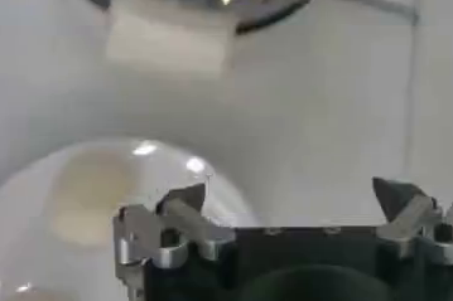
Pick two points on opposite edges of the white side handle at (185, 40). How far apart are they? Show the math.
Actual size ≈ 8.3 cm
Edges: (108, 18), (230, 53)
Apparent size = √((230 - 108)² + (53 - 18)²) = 127 px
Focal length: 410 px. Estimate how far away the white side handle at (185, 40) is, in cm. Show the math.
Distance = focal length × actual size / apparent size = 410 × 8.3 / 127 = 26.8 cm
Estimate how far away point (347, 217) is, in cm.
51.9
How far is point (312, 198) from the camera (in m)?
0.507
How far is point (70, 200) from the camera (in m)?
0.406
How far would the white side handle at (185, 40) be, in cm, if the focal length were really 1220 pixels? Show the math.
Distance = focal length × actual size / apparent size = 1220 × 8.3 / 127 = 79.7 cm
